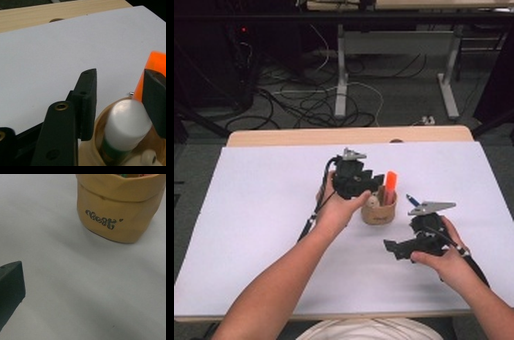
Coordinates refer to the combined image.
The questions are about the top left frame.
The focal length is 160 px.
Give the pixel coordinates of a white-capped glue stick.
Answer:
(126,125)

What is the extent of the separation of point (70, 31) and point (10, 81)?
0.467 feet

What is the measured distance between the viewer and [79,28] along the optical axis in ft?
1.039

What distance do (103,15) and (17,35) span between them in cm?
18.5

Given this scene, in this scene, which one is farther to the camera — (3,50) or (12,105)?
(3,50)

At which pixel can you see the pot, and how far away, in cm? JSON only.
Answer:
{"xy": [99, 122], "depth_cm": 10.7}

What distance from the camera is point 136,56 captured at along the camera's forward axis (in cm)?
29.2

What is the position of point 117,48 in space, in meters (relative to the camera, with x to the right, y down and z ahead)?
(0.068, -0.066, 0.297)

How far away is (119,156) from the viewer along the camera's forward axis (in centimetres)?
9.4

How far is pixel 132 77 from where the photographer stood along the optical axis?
259mm

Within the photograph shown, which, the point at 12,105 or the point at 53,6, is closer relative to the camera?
the point at 12,105

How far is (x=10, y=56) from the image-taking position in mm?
254

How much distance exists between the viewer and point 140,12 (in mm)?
393

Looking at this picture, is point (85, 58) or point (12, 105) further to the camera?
point (85, 58)

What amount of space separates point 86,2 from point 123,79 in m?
0.272

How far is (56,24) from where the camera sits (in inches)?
12.34

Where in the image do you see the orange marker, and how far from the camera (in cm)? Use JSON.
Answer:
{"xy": [161, 66], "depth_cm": 9.0}

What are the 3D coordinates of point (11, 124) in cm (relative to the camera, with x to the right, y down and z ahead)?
(-8.0, 4.7, 19.5)

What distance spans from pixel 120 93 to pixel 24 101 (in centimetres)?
13.1

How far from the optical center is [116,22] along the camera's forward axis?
347 mm
